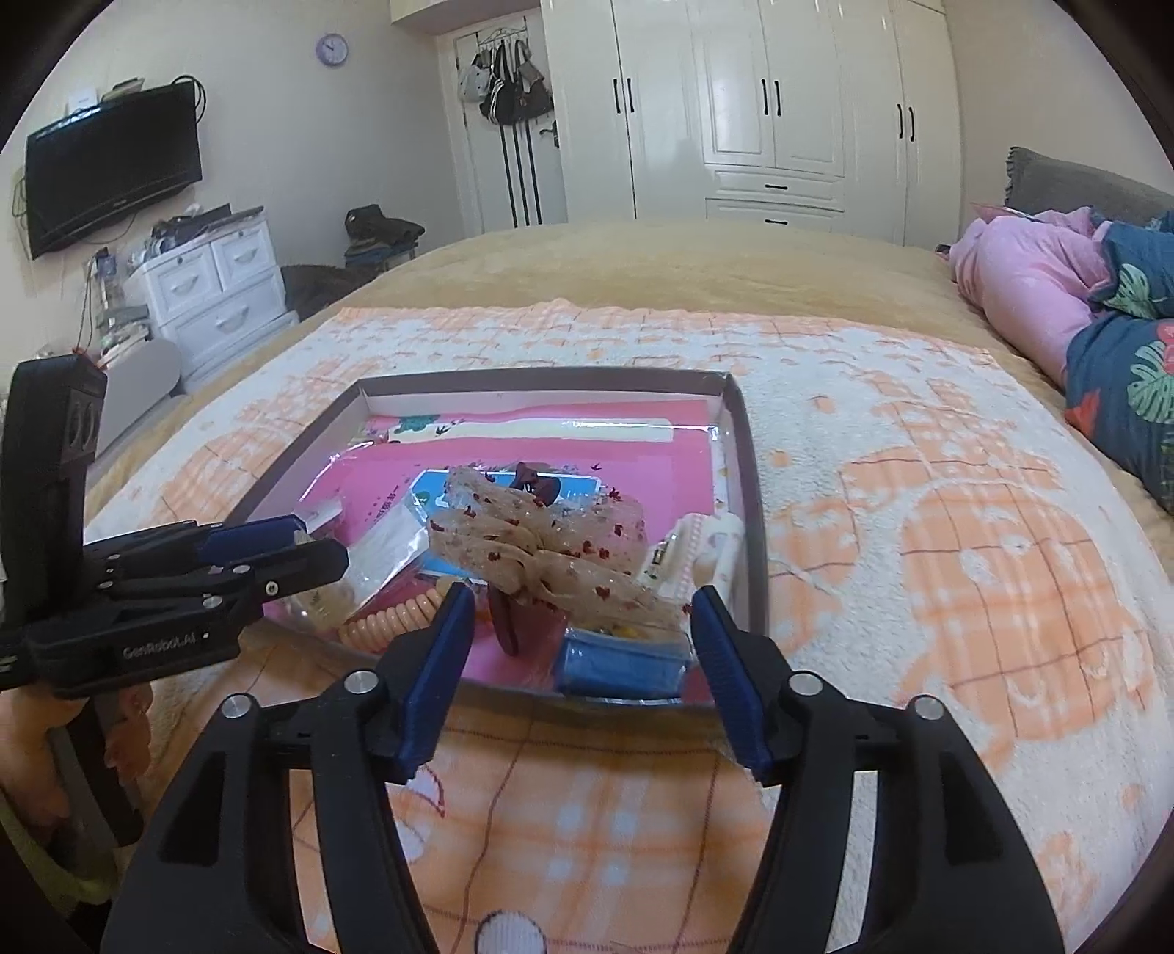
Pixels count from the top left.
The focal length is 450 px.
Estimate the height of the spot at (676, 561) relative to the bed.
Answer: Measured up from the bed, the spot at (676, 561) is at 3 centimetres.
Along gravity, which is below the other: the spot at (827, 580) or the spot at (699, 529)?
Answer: The one that's lower is the spot at (827, 580).
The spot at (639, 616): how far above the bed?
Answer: Measured up from the bed, the spot at (639, 616) is at 4 centimetres.
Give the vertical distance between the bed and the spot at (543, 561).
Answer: The spot at (543, 561) is 5 centimetres above the bed.
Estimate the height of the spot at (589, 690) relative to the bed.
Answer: The spot at (589, 690) is 3 centimetres above the bed.
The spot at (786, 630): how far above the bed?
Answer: Relative to the bed, the height of the spot at (786, 630) is 0 centimetres.
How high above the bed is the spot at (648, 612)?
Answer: Measured up from the bed, the spot at (648, 612) is at 4 centimetres.
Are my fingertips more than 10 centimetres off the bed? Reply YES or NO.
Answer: NO.
